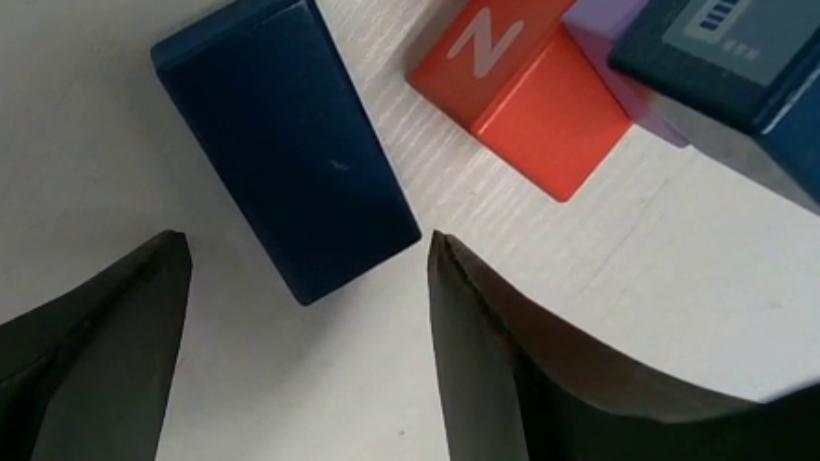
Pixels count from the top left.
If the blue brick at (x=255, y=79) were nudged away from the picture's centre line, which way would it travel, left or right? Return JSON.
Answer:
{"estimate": "left"}
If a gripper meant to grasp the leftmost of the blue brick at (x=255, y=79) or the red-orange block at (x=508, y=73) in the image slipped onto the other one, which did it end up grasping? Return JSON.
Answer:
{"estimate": "the red-orange block"}
